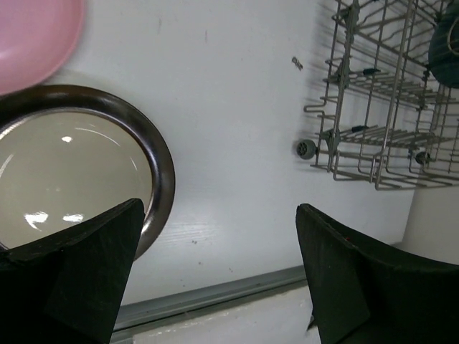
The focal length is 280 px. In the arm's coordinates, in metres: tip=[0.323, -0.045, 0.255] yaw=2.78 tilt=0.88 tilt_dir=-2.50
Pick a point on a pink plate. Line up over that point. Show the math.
Pink plate: pixel (40, 30)
Going straight down, the gripper lands at: (122, 159)
Gap right in the image ~ -0.071 m
Gap up in the image ~ 0.132 m
Image right, in the arm's axes = (cos(yaw), sin(yaw)) = (cos(2.78), sin(2.78)) = (-0.935, 0.354)
Image up, in the arm's axes = (-sin(yaw), cos(yaw)) = (-0.354, -0.935)
Move = gap right * image right + gap up * image up = -0.071 * (-0.935, 0.354) + 0.132 * (-0.354, -0.935) = (0.020, -0.149) m
Goal = tip + move = (0.323, -0.045) + (0.020, -0.149) = (0.343, -0.194) m
Length of the move = sqrt(0.020**2 + (-0.149)**2) = 0.150 m
Already lined up (within 0.02 m)? 0.150 >= 0.02, so no
